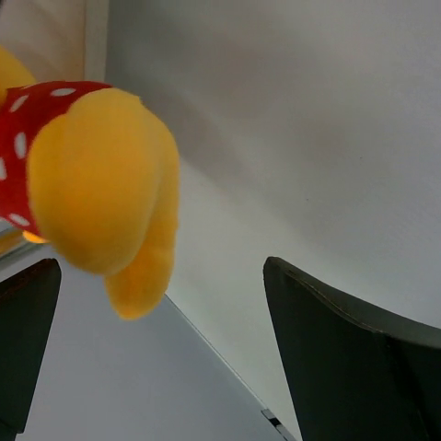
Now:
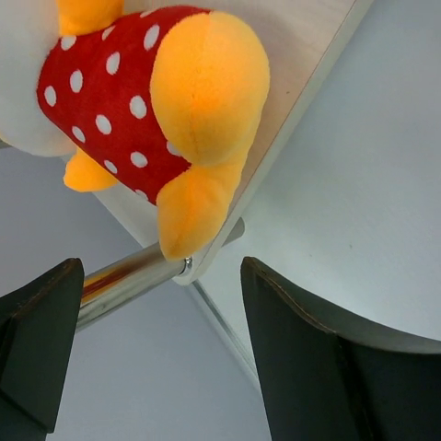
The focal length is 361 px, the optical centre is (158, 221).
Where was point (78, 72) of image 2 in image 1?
moved
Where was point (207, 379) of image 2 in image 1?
[152, 332]
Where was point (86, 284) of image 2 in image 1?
moved
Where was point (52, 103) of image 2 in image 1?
moved
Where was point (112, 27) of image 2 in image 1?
moved
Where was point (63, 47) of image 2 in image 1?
moved
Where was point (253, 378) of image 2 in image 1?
[190, 324]
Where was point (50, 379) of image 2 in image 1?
on the gripper
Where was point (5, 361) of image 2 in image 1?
on the gripper
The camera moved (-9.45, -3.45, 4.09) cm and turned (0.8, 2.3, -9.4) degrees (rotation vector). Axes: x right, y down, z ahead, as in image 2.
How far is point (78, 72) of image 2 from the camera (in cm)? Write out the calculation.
Match in image 1: it moved, so can't triangulate
Estimated depth ≈ 14.3 cm
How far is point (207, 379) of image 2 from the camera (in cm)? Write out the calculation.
Match in image 1: (152, 332)
Lens distortion: small
Corrected for the turn = (152, 332) rotated by (-0.8, -2.3, 9.4) degrees = (119, 334)
Parallax in x = 119 - 207 = -88 px
Pixels from centre = 119 - 158 = -39 px
Depth = (focal length · move right - pixels from centre · move ahead) / parallax = (361 · (-9.45) - (-39) · 4.09) / (-88) = (-3411.45 - (-159.51)) / (-88) = -3251.94 / (-88) = 37.0 cm
